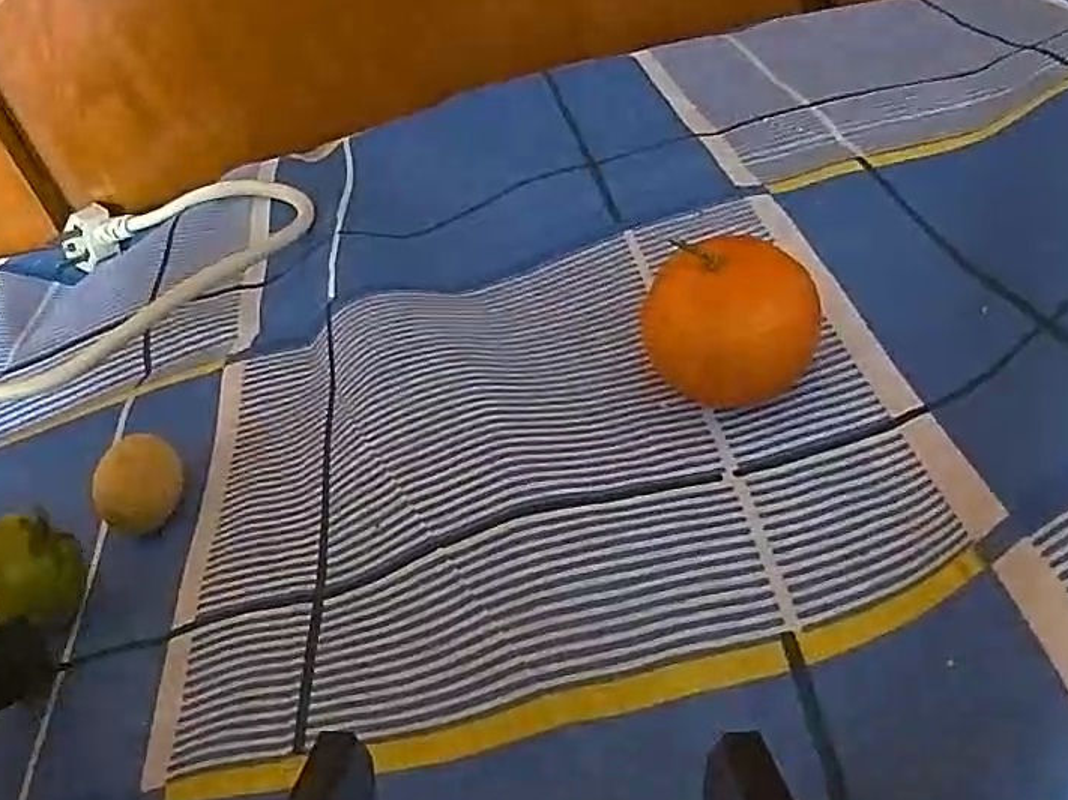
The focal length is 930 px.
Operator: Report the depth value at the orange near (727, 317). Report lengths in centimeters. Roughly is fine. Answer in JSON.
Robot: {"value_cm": 18}
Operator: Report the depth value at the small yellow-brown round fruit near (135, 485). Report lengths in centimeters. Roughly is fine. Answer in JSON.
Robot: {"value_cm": 23}
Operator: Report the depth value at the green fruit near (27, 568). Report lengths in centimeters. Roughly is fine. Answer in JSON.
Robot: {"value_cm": 20}
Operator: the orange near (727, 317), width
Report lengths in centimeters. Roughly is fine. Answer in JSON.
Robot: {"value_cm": 4}
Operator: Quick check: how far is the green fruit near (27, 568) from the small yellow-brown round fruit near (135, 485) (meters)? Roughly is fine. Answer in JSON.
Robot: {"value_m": 0.04}
